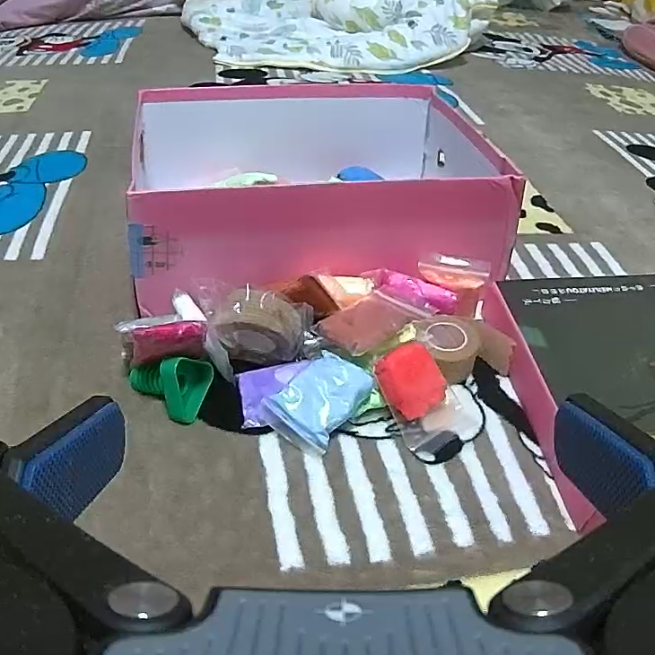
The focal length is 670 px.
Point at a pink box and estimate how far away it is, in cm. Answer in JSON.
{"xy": [448, 196], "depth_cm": 46.1}
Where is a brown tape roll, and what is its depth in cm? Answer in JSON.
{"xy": [453, 341], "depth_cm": 43.6}
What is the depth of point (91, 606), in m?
0.06
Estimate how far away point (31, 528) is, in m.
0.07
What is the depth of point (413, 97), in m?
0.64
